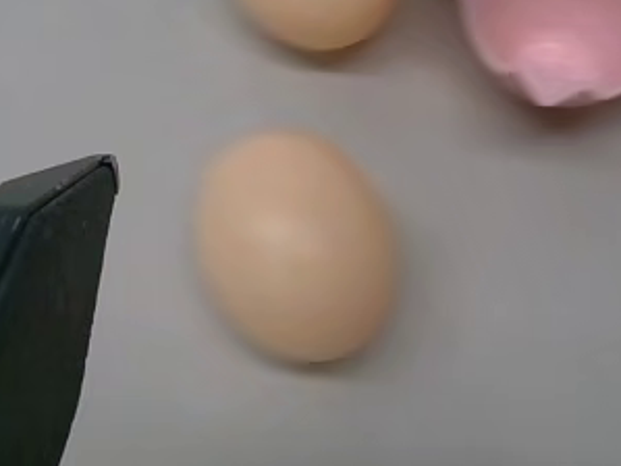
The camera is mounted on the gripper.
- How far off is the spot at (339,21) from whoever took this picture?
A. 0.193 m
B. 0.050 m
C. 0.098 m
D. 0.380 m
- A.
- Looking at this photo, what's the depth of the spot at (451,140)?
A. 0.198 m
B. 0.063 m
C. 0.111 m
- A.
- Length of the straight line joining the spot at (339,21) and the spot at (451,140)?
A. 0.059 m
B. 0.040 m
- B.
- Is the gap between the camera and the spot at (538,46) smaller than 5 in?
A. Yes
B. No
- B.
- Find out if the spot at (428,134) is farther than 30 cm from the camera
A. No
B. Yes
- A.
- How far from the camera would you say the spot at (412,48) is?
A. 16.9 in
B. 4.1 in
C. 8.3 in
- C.
